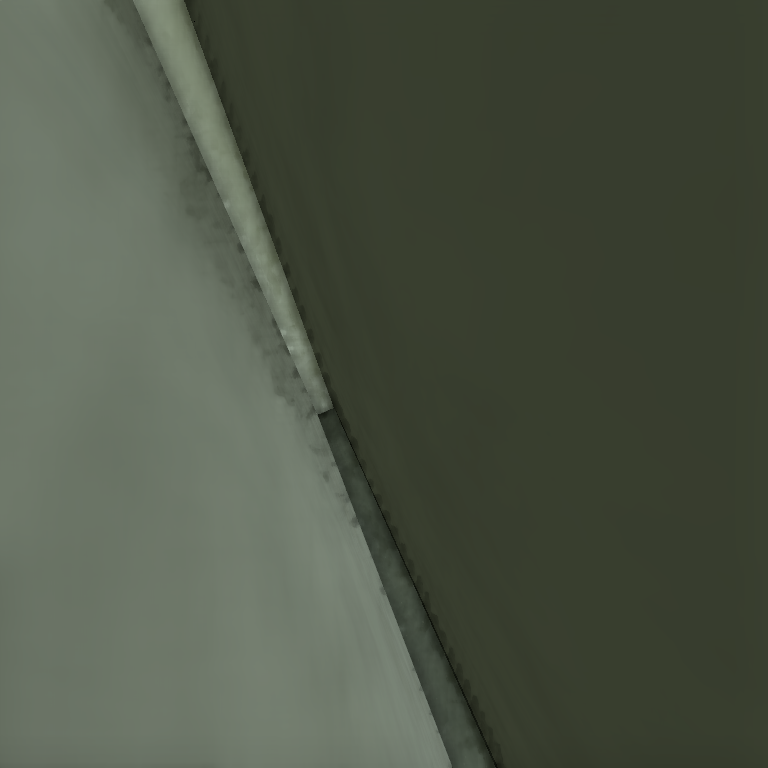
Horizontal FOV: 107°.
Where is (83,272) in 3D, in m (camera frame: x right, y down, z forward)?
(-0.078, -0.029, 0.073)

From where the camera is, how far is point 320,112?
0.498 feet

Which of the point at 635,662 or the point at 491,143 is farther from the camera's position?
the point at 635,662

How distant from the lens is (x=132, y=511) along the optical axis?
5.8cm

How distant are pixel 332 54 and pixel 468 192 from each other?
10.2 centimetres

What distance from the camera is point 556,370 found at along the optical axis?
7.3cm

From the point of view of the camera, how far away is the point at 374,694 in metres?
0.203

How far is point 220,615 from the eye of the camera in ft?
0.235

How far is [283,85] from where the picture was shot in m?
0.194

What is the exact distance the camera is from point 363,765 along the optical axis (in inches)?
4.98

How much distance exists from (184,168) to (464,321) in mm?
425

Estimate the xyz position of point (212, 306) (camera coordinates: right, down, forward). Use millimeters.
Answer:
(-118, -53, 196)

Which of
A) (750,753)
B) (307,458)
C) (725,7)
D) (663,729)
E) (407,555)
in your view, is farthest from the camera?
(407,555)

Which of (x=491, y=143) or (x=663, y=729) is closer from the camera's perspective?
(x=491, y=143)

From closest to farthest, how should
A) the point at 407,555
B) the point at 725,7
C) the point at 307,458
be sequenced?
the point at 725,7 → the point at 307,458 → the point at 407,555

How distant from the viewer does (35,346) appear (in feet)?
0.169

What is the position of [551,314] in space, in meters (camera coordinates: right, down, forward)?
(0.040, -0.017, 0.068)

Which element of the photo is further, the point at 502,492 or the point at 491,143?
the point at 502,492

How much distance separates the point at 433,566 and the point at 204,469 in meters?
0.402

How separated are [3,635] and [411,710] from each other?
53.4 centimetres

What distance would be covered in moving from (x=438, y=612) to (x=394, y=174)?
2.377 feet

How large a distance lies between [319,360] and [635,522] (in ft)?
3.647

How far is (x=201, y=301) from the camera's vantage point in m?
0.173
